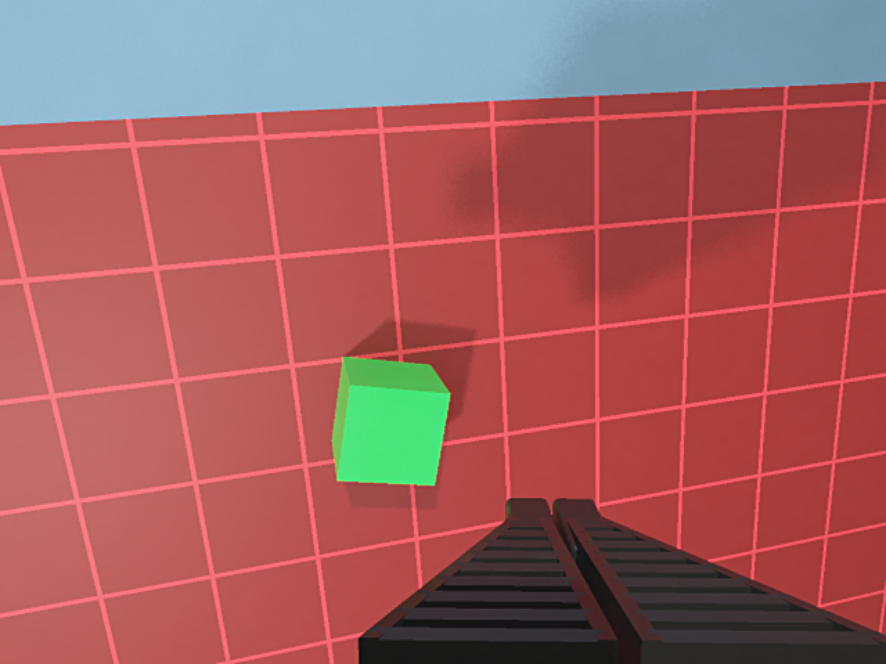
Does the TCP fall short of the point at (224, 94) after 4 centimeters along its heading?
=> yep
how much further forward from fingertips to the cube near (388, 422)
(Unit: centimetres) Leave out the unit.
=> 5.3
What's the sideways correction so the jaws line up with the cube near (388, 422), in centimetres? Leave out the unit. Use signs: + is right.
=> -3.6
After a 4 centimeters push forward along its pointing axis, is the end effector still shy of the point at (76, 430)?
=> yep
From this vantage point, how far off is the point at (823, 476), in centimetres? Leave out the unit.
=> 25.0
Must the jaws be moved left so they line up with the point at (76, 430)?
=> yep
Is the point at (224, 94) right of the gripper or left of it?
=> left
